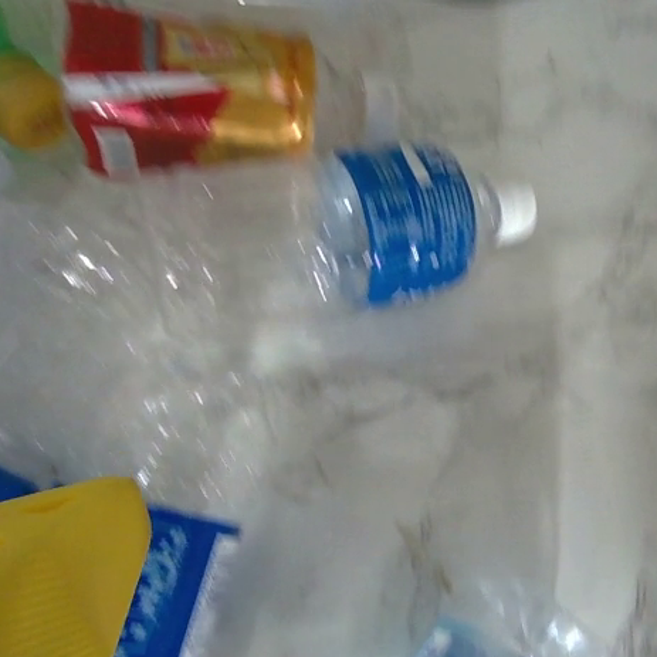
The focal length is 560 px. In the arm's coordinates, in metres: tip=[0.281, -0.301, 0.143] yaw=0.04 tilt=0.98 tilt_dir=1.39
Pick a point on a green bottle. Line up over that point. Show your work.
Green bottle: at (9, 95)
Spot straight below the gripper: (313, 551)
Gap right in the picture ≈ -0.128 m
Gap up in the picture ≈ 0.147 m
Picture right, in the arm's axes = (cos(yaw), sin(yaw)) = (cos(0.04), sin(0.04)) = (0.999, 0.040)
Picture up, in the arm's axes = (-sin(yaw), cos(yaw)) = (-0.040, 0.999)
Move = gap right * picture right + gap up * picture up = -0.128 * (0.999, 0.040) + 0.147 * (-0.040, 0.999) = (-0.134, 0.142) m
Target = tip + move = (0.281, -0.301) + (-0.134, 0.142) = (0.147, -0.159) m
Distance to move = sqrt((-0.134)^2 + 0.142^2) = 0.195 m
Lined up before moving (within 0.02 m)? 0.195 >= 0.02, so no
